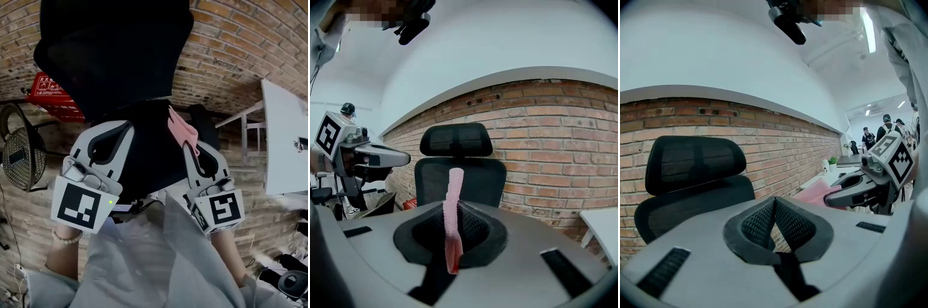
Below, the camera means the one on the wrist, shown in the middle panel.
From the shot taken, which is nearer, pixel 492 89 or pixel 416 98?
pixel 492 89

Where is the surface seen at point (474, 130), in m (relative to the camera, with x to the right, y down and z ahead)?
(0.055, -0.113, 0.436)

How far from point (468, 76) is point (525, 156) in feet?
1.782

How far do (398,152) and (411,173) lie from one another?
38.64 inches

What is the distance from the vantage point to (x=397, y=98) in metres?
0.972

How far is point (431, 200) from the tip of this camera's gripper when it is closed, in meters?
0.466

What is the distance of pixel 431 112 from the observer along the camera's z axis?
0.793 metres

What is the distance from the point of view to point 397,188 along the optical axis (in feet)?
4.035

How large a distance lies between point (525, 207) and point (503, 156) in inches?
12.75

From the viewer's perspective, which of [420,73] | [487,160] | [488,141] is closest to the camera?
[488,141]

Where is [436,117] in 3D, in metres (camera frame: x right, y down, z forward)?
(-0.249, -0.333, 0.762)

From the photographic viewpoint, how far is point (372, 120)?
1507mm

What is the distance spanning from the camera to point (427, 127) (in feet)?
2.689

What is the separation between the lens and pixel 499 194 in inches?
17.49

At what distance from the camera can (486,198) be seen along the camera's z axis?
450mm

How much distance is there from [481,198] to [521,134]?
0.398 meters

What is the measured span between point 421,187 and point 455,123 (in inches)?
20.00

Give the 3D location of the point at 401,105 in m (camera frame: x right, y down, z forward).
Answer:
(-0.742, -0.605, 0.866)

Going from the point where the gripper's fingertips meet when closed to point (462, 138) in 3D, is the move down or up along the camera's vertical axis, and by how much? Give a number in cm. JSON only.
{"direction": "up", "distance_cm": 13.4}

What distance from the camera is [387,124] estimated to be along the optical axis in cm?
114.0

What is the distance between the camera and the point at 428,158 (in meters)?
0.552

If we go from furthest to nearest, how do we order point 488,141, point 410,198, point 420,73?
1. point 410,198
2. point 420,73
3. point 488,141

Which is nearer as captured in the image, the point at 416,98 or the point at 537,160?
the point at 537,160

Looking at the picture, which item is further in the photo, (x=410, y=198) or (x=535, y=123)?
(x=410, y=198)

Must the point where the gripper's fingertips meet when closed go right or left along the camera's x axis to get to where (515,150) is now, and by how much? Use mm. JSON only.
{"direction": "right", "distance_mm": 298}

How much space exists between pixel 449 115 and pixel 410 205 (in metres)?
0.898

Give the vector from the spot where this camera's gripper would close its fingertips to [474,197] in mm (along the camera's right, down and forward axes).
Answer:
(83, 181, 357)
